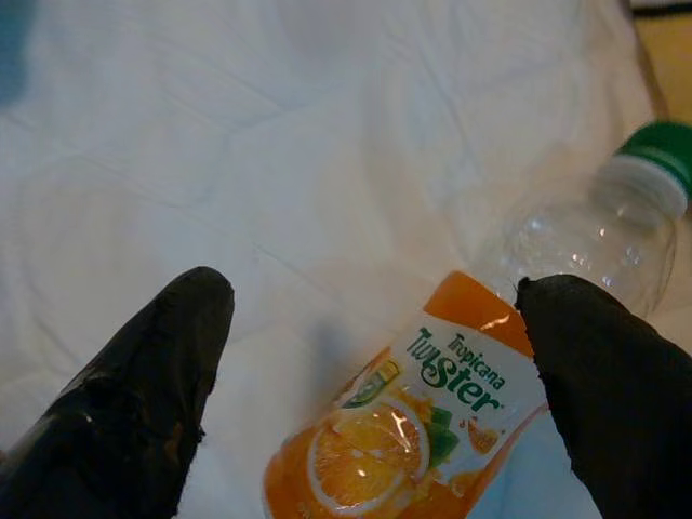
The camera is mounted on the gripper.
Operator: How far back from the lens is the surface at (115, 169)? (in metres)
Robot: about 0.194 metres
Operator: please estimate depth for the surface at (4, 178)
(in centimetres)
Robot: about 19.8 centimetres
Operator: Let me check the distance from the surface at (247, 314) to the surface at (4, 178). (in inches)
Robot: about 5.2 inches
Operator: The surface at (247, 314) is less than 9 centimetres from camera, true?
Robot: no
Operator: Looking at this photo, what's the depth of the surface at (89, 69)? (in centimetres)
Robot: about 20.8 centimetres
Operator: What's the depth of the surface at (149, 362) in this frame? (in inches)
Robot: about 2.6 inches
